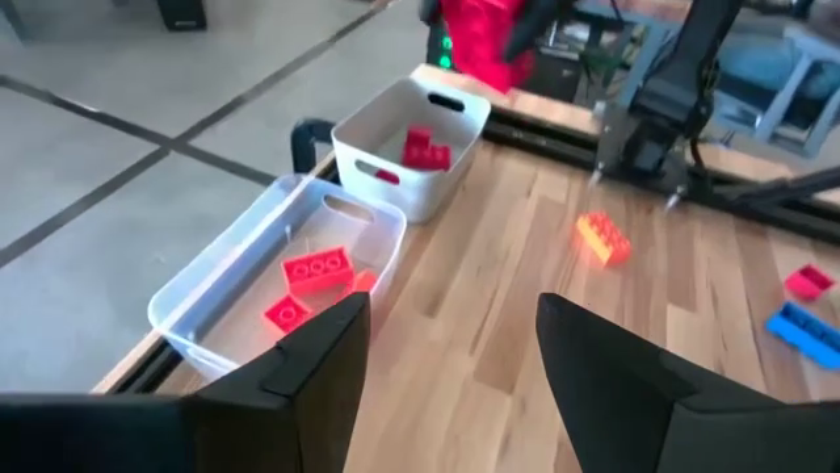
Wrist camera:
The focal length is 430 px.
* **the blue block at pixel (806, 333) distance to camera:** 428 mm
* **distance between the blue block at pixel (806, 333) and the red block at pixel (316, 271):** 498 mm
* **the red block at pixel (316, 271) range from camera:** 416 mm
* **the orange block at pixel (605, 238) camera depth:** 496 mm
* **longest side of the red block at pixel (316, 271):** 65 mm
